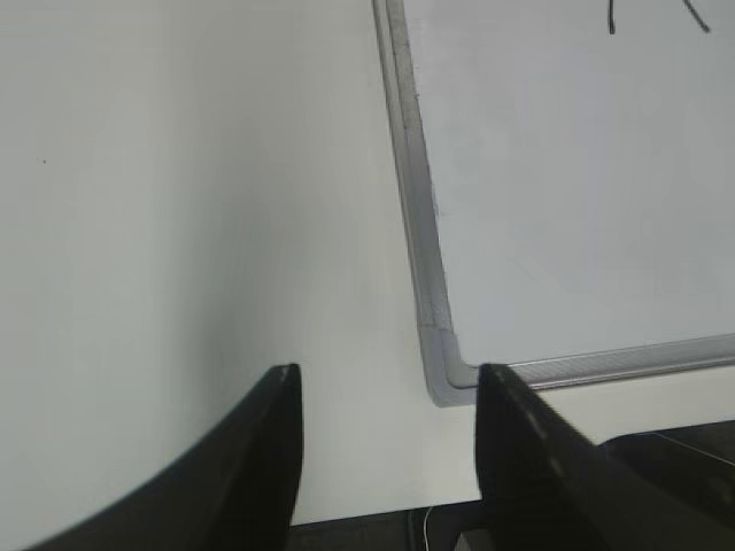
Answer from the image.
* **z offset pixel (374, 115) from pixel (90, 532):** 12.1 in
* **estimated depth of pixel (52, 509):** 12.9 in
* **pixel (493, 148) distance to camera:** 14.3 in
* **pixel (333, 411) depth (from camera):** 13.3 in
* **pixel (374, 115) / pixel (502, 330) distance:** 6.3 in
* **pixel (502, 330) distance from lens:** 13.5 in
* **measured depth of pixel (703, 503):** 12.9 in
